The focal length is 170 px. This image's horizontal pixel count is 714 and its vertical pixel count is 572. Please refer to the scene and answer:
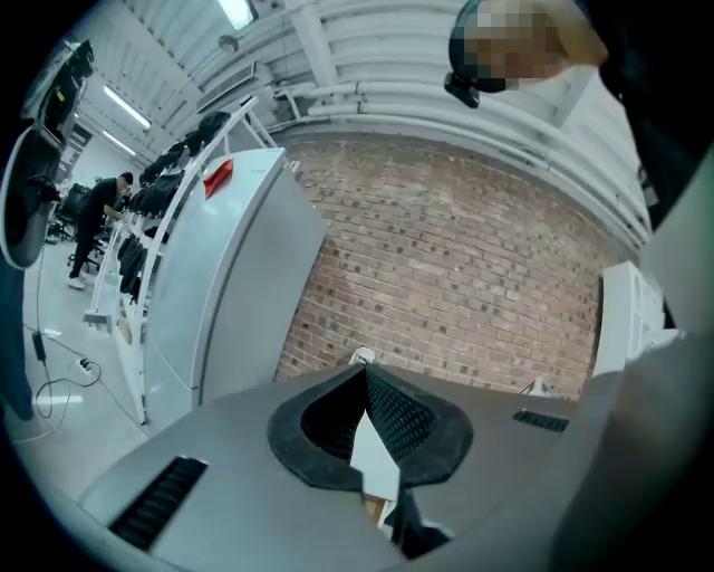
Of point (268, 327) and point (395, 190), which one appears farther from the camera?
point (395, 190)

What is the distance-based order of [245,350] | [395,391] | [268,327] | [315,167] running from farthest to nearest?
[315,167], [268,327], [245,350], [395,391]

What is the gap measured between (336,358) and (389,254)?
2.118 feet

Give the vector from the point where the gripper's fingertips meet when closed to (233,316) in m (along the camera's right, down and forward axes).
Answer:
(-0.445, 0.060, 0.378)

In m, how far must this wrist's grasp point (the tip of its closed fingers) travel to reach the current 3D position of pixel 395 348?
0.790

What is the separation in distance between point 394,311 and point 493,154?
1483 mm

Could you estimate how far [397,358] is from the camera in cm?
81.8

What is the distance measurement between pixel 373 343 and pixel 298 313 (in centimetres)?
46.6

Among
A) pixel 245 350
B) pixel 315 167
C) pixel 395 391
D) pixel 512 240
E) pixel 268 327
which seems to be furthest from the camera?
pixel 315 167

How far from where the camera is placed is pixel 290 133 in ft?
4.485

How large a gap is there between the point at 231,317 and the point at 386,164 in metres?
1.284

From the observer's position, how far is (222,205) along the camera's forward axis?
1.407 ft

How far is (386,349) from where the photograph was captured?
2.744 ft

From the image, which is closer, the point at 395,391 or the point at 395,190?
the point at 395,391

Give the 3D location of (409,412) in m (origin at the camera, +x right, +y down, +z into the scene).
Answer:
(0.022, 0.060, 0.065)

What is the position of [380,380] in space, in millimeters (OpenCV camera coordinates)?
(11, 55, 87)

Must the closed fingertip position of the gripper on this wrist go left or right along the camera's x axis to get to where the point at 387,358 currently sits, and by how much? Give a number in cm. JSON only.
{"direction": "right", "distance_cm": 12.4}

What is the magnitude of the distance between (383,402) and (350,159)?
1.460 m

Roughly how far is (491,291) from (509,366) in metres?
0.443

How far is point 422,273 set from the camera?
0.880 meters

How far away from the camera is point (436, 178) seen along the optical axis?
38.46 inches

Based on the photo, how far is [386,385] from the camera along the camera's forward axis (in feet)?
0.270

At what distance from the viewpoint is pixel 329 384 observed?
7.9 centimetres

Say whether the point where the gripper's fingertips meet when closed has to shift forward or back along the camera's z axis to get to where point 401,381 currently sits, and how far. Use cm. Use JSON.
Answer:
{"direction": "back", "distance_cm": 2.7}

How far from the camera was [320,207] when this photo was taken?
1070 mm

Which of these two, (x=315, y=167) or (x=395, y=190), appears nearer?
(x=395, y=190)

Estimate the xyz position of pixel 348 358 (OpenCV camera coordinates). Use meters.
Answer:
(-0.073, 0.398, 0.856)
